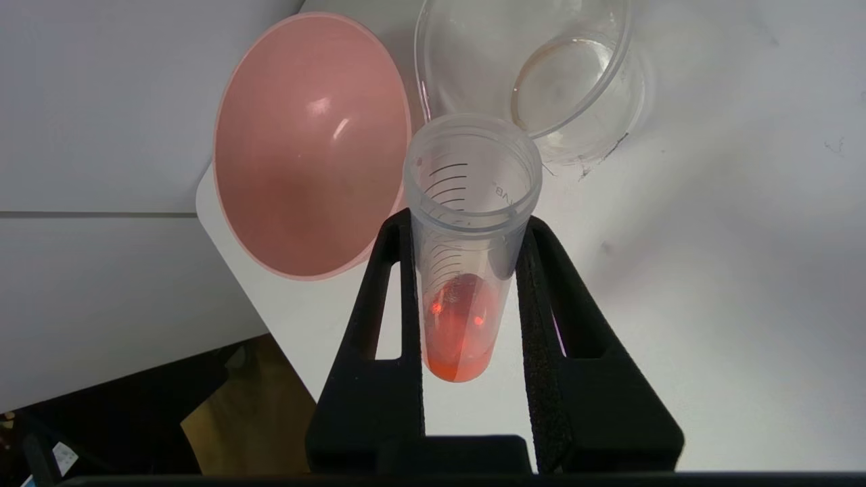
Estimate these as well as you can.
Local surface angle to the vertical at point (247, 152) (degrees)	21°
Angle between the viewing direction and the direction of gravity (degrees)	28°
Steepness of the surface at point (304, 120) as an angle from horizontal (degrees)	51°
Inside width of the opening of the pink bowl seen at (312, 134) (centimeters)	13 centimeters
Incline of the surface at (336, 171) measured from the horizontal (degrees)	16°
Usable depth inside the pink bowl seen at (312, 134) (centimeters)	7 centimeters
